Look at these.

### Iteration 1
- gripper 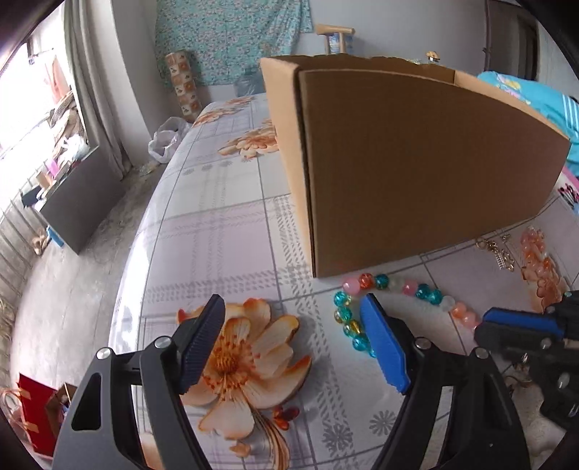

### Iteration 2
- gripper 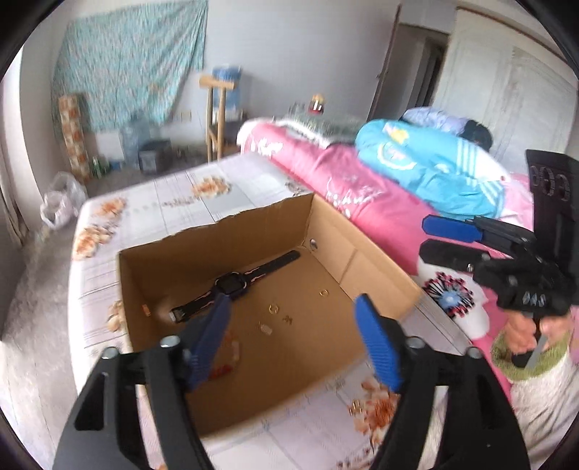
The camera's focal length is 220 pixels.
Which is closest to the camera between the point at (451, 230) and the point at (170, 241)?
the point at (451, 230)
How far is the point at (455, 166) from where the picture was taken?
roughly 58.4 centimeters
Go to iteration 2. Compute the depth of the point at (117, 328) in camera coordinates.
roughly 24.1 centimeters
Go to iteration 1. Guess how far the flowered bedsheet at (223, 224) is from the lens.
roughly 17.9 centimeters
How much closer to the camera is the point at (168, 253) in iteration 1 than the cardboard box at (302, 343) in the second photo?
12.0 centimeters
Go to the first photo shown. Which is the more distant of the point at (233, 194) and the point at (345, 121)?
the point at (233, 194)
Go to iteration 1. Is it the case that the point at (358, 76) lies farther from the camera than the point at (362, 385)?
no
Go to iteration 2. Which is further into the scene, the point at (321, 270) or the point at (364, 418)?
the point at (321, 270)
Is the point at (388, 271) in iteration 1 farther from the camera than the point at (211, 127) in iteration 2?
no
